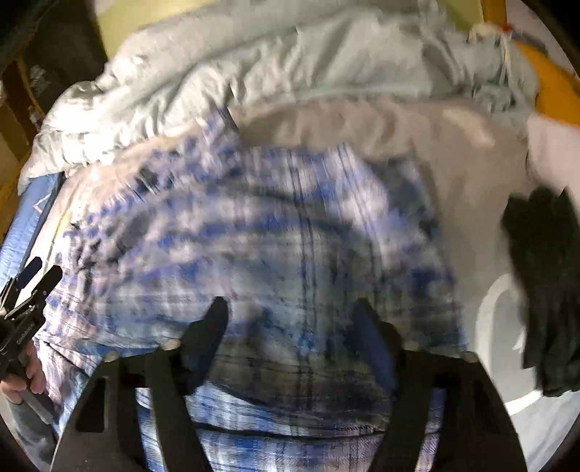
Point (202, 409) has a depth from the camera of 11.6 cm.
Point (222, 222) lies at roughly 18.7 cm from the camera.
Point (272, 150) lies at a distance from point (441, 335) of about 24.5 cm.
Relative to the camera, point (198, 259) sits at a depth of 16.7 cm.
